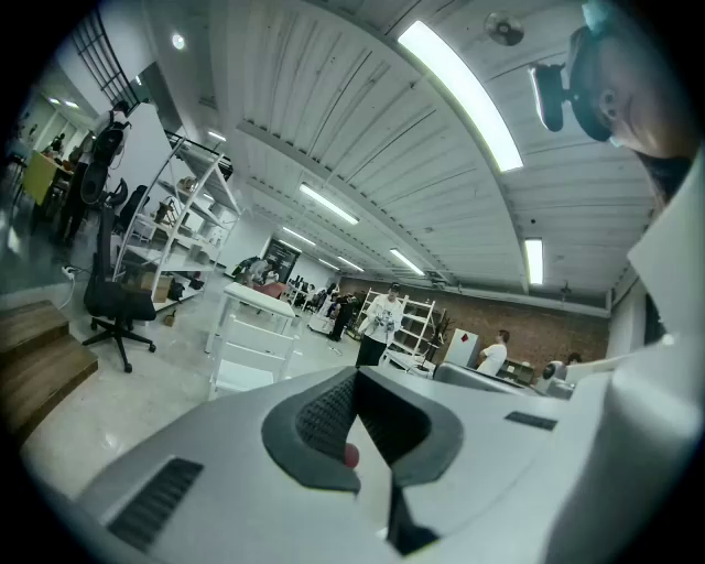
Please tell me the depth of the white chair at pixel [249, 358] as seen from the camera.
The camera is 0.75 m from the white chair at pixel [249, 358].
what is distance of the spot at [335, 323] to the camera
4.51 m from the camera.
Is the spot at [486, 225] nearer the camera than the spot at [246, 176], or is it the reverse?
The nearer one is the spot at [486, 225].
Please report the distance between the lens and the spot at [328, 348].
I'd estimate 3.61 m.
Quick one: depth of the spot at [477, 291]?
I'd say 3.54 m.
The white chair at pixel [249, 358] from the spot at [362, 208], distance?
Roughly 2.76 m in a straight line.
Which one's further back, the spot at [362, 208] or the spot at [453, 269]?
Looks like the spot at [453, 269].
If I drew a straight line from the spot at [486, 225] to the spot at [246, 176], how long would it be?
The distance is about 5.05 m.
